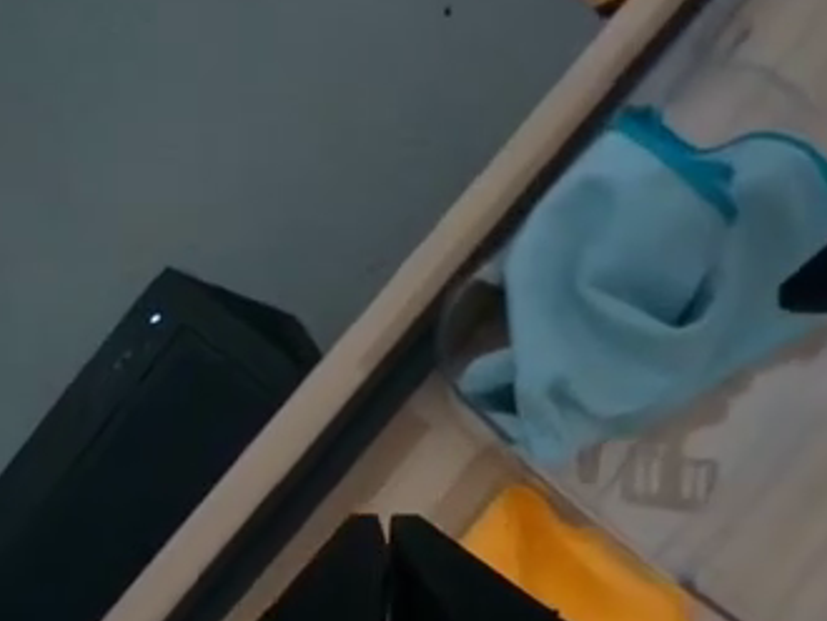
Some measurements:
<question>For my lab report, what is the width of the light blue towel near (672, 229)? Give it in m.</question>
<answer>0.107 m</answer>
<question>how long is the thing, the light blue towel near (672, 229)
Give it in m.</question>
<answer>0.165 m</answer>
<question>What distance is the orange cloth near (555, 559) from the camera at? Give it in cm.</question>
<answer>35.4 cm</answer>
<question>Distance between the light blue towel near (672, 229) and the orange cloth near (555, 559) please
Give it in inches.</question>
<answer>5.8 in</answer>
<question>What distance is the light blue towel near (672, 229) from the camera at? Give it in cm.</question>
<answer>32.4 cm</answer>
